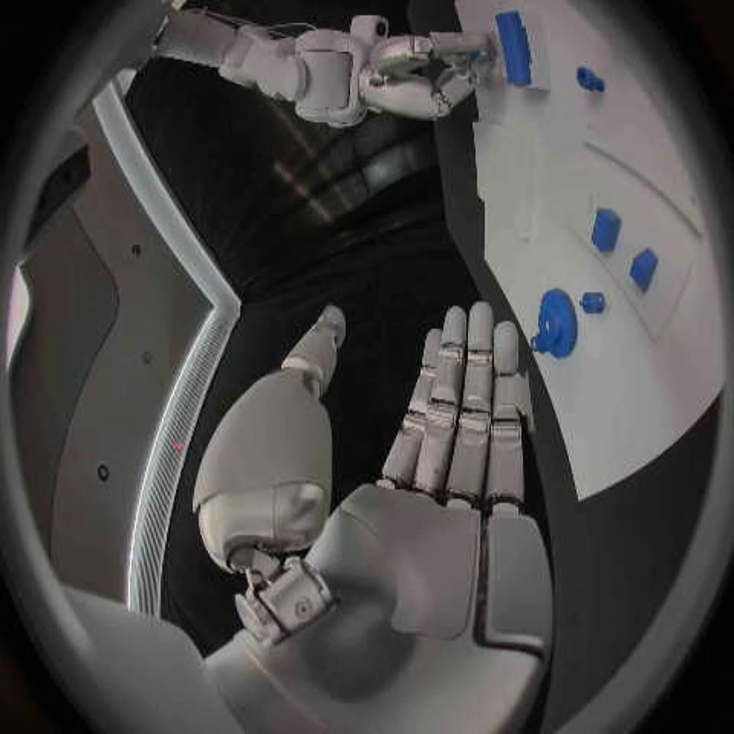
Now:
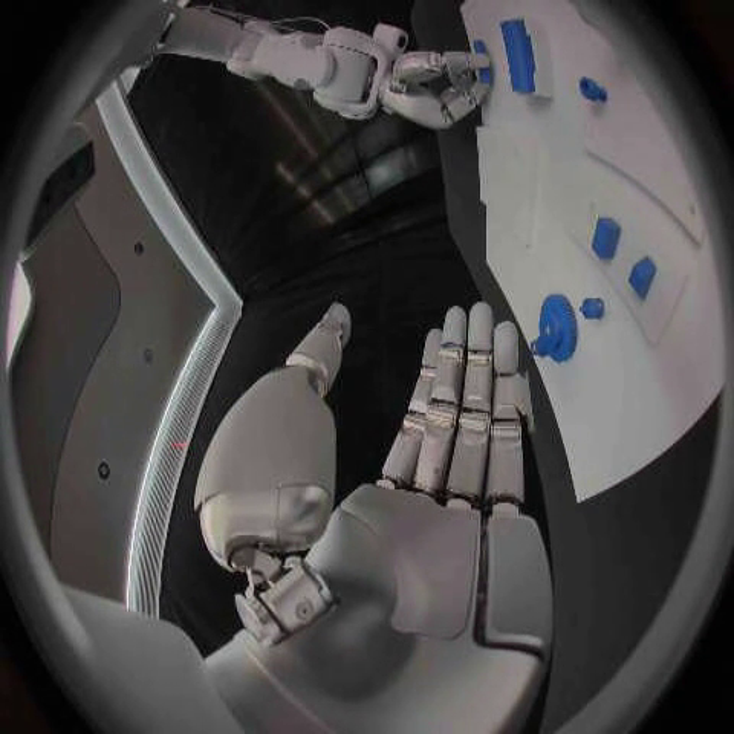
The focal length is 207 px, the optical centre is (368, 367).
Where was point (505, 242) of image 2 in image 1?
[503, 238]
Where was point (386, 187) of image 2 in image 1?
[384, 185]
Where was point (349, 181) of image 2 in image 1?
[346, 179]
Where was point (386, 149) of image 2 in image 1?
[383, 146]
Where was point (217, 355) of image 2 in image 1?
[216, 356]
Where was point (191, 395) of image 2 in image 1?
[190, 396]
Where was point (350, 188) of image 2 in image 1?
[348, 187]
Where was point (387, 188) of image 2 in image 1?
[386, 186]
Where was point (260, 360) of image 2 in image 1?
[259, 359]
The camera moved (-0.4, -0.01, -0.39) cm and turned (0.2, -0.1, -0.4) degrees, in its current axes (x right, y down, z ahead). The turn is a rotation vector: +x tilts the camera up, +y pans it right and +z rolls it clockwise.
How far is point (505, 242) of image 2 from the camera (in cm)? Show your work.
Match in image 1: (503, 238)
Lens distortion: too large to triangulate
Depth by eye: about 25.9 cm
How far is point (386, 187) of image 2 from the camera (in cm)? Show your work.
Match in image 1: (384, 185)
Lens distortion: too large to triangulate
Depth by eye: about 98.7 cm
